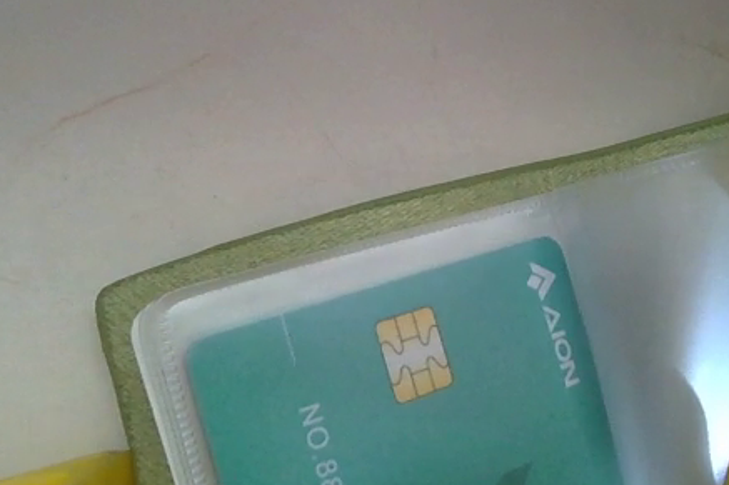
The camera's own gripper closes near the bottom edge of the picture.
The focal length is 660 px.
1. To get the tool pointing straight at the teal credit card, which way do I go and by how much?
Left 0.003 m, up 0.008 m.
